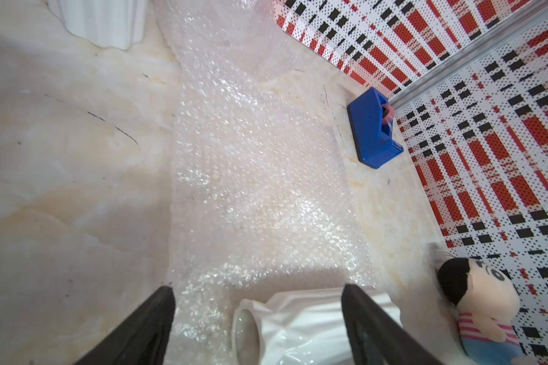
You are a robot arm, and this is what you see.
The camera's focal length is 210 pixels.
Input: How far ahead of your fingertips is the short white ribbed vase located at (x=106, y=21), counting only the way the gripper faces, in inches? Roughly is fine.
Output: Roughly 7in.
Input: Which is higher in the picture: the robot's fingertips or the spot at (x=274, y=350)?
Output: In the picture, the robot's fingertips appear higher than the spot at (x=274, y=350).
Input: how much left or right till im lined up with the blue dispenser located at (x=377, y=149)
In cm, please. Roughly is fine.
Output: For the blue dispenser located at (x=377, y=149): 24cm right.
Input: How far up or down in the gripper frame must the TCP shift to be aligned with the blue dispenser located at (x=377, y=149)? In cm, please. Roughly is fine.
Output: Move the gripper 4cm down.
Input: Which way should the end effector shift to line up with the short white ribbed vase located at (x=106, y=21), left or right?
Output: Left, that's it.
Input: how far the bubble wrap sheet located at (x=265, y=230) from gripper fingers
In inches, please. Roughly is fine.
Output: The gap is 6in.
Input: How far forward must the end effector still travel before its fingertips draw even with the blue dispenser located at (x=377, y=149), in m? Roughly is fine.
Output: About 0.33m, forward only.
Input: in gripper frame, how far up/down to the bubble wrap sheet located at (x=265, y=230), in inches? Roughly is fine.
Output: Move 3in down.
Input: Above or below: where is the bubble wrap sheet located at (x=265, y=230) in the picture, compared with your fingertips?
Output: In the picture, the bubble wrap sheet located at (x=265, y=230) is above the fingertips.
